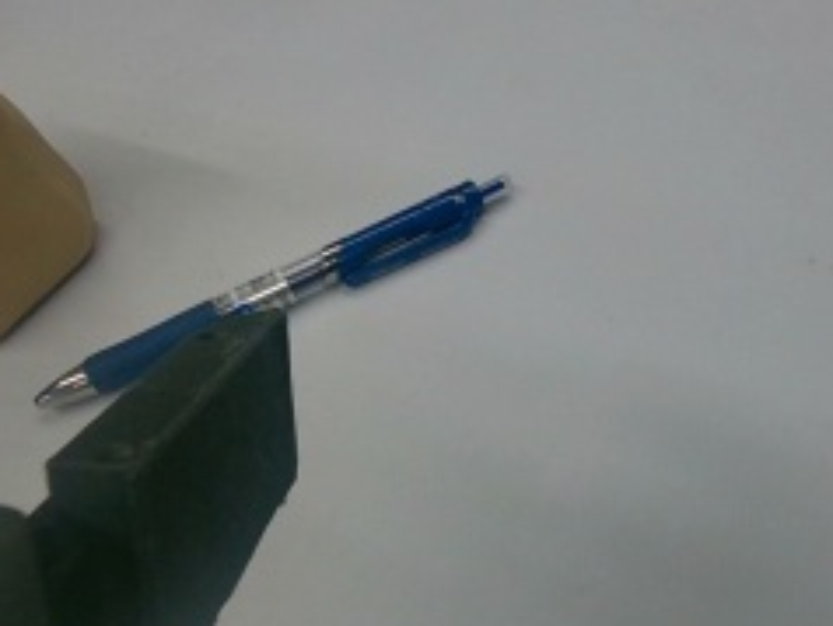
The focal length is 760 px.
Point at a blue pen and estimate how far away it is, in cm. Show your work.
Pixel: (428, 225)
Edges: (37, 405), (505, 191)
Apparent size = sqrt((505 - 37)**2 + (405 - 191)**2) = 515 px
Physical size ~ 14.6 cm
Distance = focal length * physical size / apparent size = 760 * 14.6 / 515 = 21.5 cm
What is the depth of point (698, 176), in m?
0.24
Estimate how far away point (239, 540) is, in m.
0.08
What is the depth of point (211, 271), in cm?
23.9
